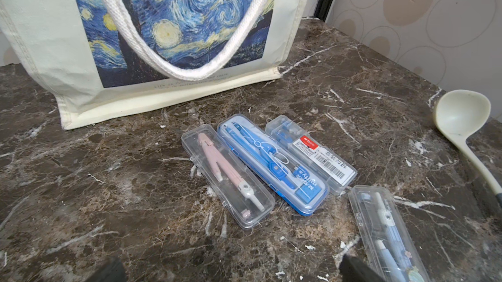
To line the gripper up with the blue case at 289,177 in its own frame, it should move 3 in to the right and 2 in down.
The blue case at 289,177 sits 10 in from the camera.
